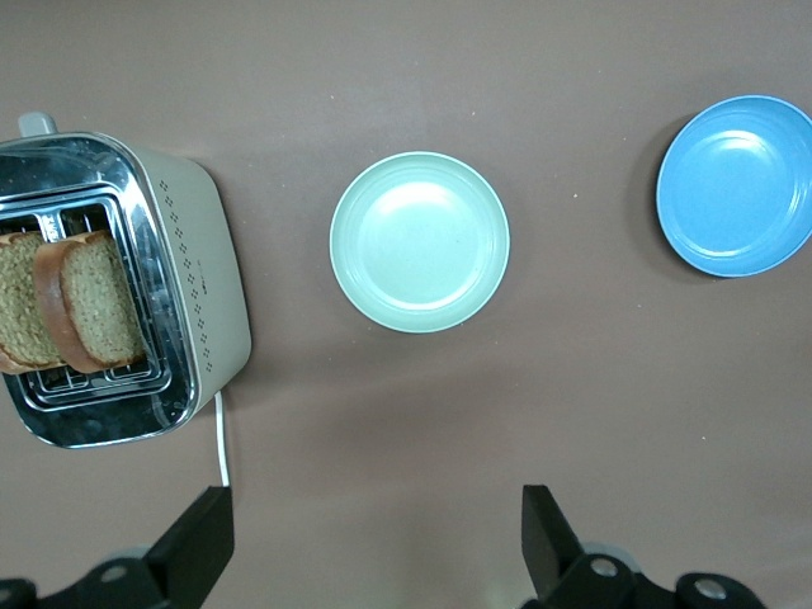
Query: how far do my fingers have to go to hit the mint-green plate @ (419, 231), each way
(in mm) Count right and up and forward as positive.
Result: (+20, +116, +404)
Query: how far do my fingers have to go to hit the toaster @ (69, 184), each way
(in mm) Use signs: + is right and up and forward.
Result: (-245, +138, +213)
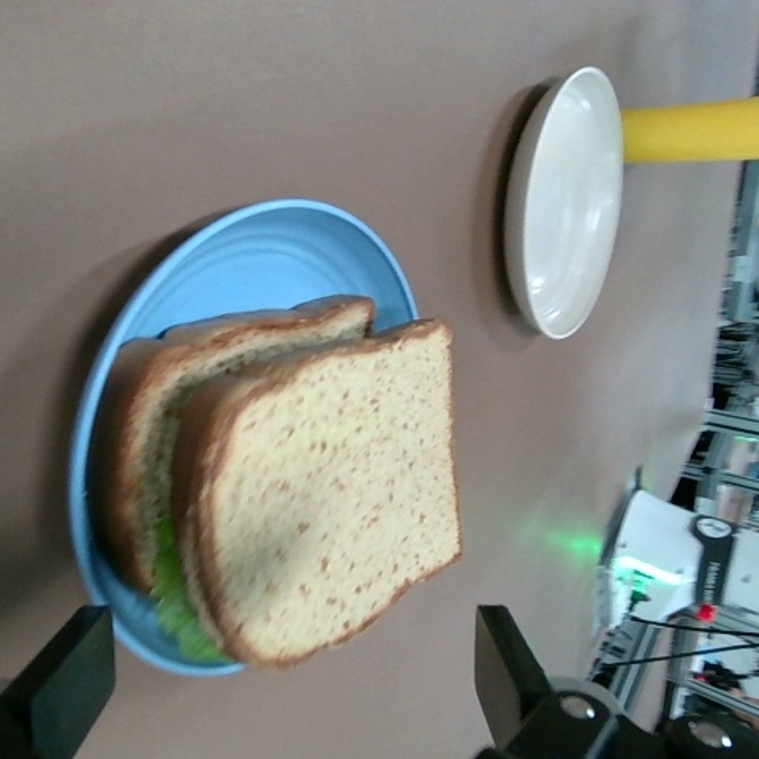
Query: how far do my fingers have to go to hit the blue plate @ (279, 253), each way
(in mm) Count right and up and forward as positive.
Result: (-14, +110, +111)
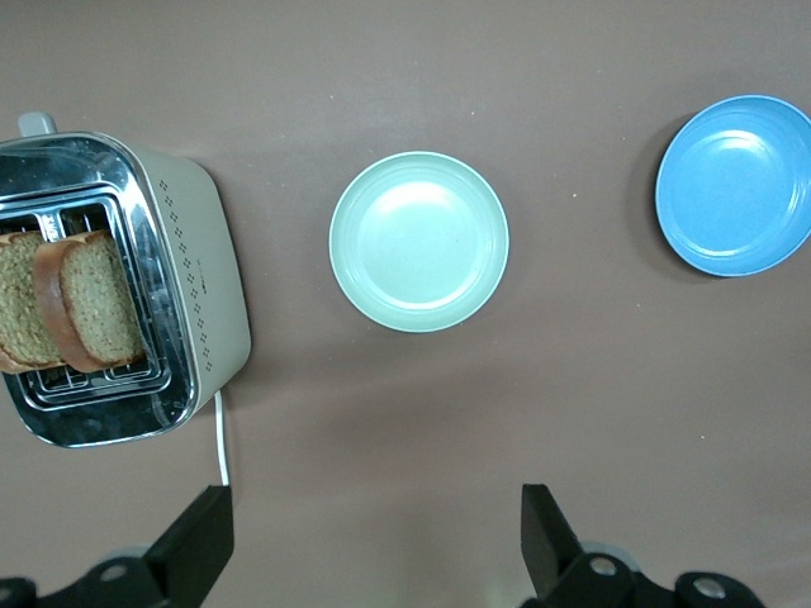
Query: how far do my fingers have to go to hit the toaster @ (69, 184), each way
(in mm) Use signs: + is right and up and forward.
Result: (-245, +138, +213)
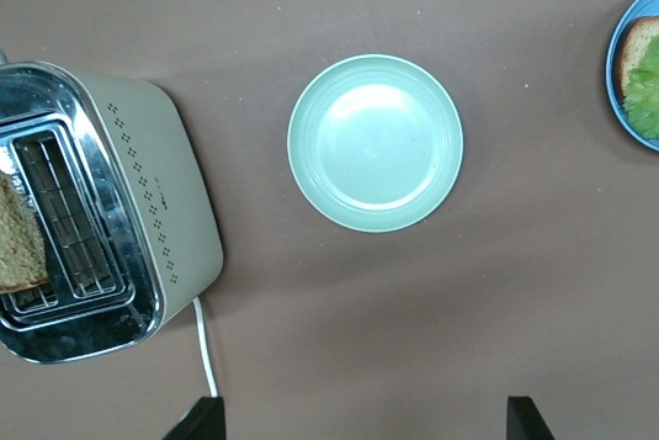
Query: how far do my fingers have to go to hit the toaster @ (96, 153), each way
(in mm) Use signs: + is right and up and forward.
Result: (-232, +101, +225)
